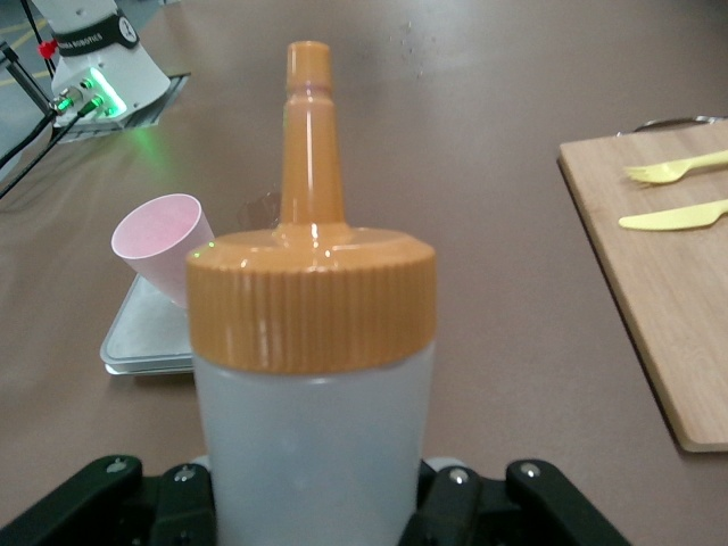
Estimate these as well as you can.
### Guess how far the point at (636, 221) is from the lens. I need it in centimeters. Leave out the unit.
39.1

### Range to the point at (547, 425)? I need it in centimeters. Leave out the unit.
31.4

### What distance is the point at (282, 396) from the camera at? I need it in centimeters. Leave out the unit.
7.6

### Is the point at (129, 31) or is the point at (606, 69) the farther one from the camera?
point at (129, 31)

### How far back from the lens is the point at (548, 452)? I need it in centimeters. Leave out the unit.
30.3

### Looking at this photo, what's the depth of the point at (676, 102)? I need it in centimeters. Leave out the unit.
51.7

